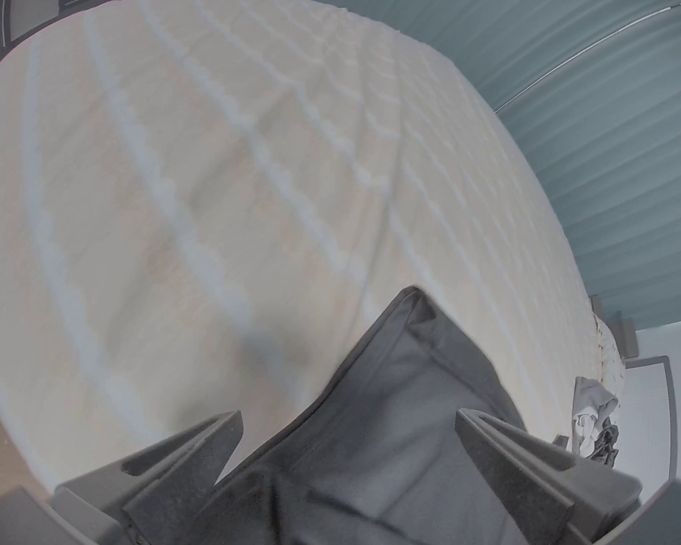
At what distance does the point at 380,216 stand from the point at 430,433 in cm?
18.3

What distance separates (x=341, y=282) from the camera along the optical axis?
0.162 metres

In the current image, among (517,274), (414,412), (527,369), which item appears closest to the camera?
(414,412)

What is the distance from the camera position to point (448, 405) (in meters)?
0.170

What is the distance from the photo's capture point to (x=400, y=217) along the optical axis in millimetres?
217

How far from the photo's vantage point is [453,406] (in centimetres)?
17.3

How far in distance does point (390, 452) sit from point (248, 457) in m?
0.093

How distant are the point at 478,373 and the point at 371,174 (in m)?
0.214

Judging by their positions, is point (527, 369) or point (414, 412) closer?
point (414, 412)

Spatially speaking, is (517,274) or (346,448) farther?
(517,274)

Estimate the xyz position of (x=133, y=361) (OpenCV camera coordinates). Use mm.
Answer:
(-104, 41, 89)

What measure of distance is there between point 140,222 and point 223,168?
0.210 feet

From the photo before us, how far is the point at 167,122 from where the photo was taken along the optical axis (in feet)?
0.443

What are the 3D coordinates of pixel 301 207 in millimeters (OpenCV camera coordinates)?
(-28, -47, 167)

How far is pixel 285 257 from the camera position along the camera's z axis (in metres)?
0.149

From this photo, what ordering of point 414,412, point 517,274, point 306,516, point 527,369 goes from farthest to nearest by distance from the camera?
point 517,274 → point 527,369 → point 414,412 → point 306,516

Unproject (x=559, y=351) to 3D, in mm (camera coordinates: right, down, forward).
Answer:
(483, 159, 381)

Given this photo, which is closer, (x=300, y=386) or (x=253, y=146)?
(x=300, y=386)

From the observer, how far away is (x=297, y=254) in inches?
6.06

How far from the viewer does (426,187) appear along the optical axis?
0.851ft

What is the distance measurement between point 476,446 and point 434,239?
200 mm

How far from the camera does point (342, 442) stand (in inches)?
4.60

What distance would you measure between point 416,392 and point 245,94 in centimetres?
28.6
